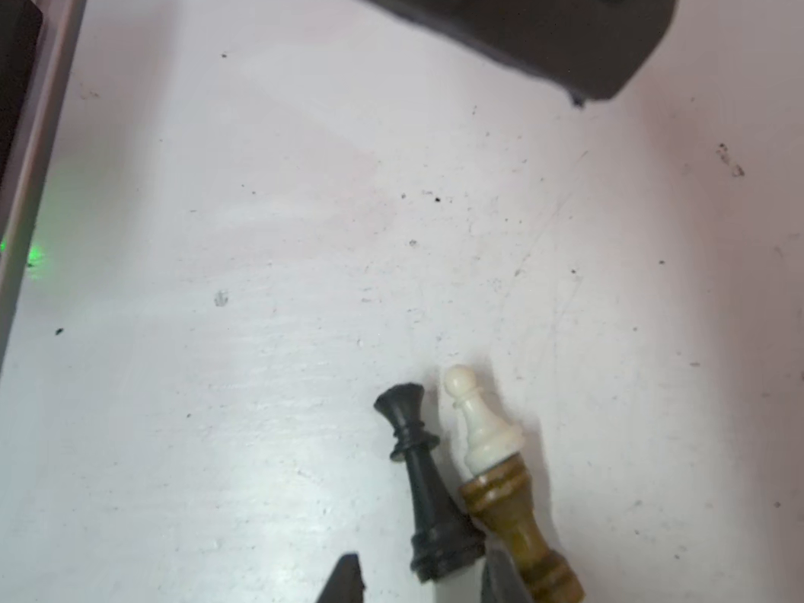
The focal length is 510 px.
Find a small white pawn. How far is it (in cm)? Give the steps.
Pixel: (492, 438)
Edges: (448, 369), (500, 461)
Size in pixels = √((500 - 448)² + (461 - 369)²) = 106 px
Real size ≈ 2.5 cm
Distance from the camera = focal length × real size / size in pixels = 510 × 2.5 / 106 = 12.0 cm
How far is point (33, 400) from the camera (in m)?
0.156
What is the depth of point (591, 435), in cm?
12.9
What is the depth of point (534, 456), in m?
0.129
